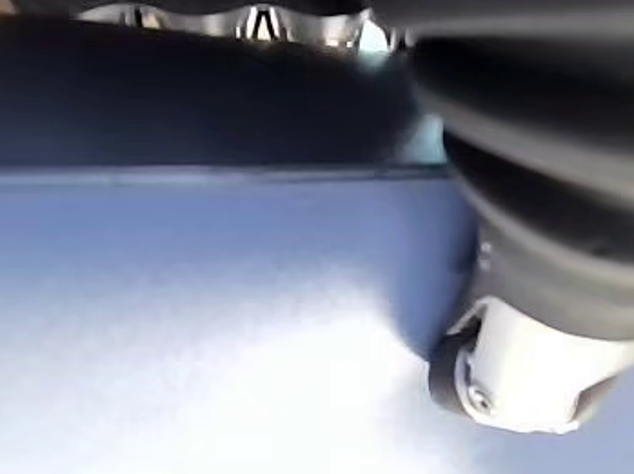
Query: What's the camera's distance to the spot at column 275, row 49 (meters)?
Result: Approx. 0.097 meters.
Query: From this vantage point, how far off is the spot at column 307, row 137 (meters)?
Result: Approx. 0.075 meters.
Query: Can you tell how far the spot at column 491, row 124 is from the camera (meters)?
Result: Approx. 0.061 meters.
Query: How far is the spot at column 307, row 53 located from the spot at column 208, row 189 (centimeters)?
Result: Approx. 4.2 centimeters.
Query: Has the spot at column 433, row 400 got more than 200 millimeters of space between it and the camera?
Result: No.
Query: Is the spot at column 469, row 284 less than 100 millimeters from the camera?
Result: Yes.
